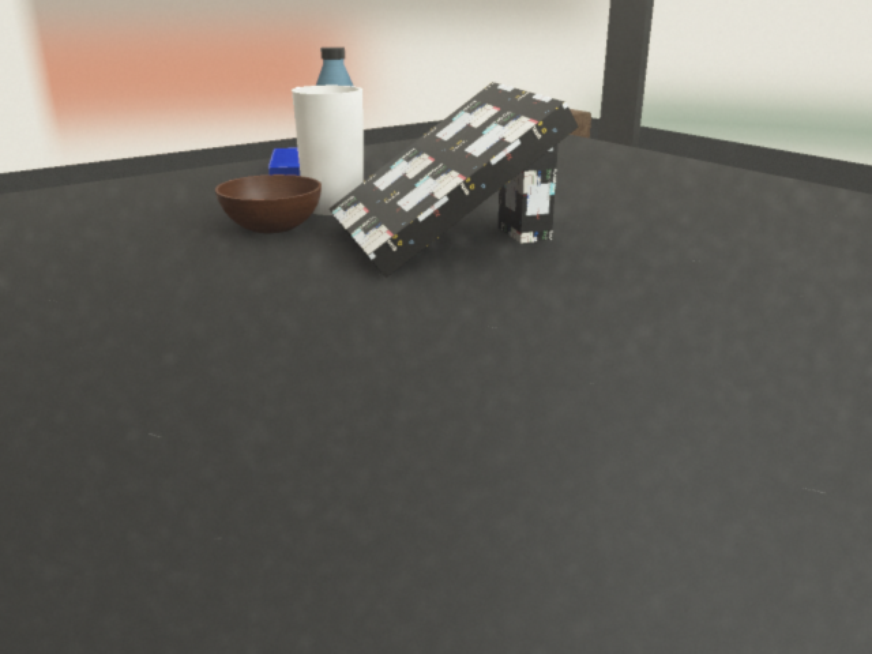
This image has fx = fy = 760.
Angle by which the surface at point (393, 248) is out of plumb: 1°
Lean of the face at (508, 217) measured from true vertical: 0°
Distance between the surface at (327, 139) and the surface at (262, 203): 5.0 in
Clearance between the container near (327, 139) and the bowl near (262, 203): 0.3 in
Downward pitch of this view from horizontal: 24°
